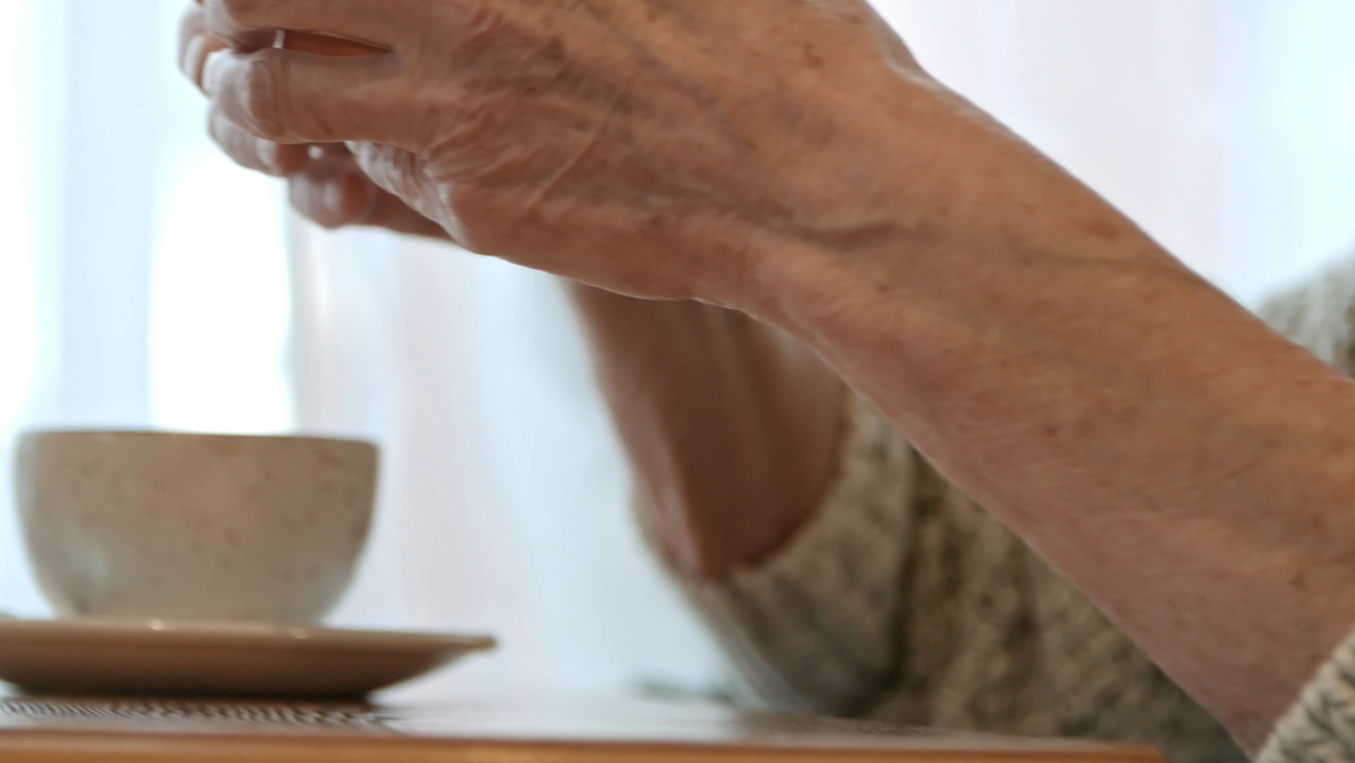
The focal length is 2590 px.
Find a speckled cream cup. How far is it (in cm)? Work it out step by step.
Position in the image: (195, 524)
Opposite edges: (20, 512), (365, 529)
Size in the image = sqrt((365 - 20)**2 + (529 - 512)**2) = 345 px
Physical size ~ 9.2 cm
Distance = focal length * physical size / size in the image = 2590 * 9.2 / 345 = 69.1 cm
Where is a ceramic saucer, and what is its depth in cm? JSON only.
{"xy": [187, 656], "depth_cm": 60.8}
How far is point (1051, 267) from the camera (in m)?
0.593
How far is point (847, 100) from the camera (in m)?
0.609
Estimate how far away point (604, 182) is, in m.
0.634
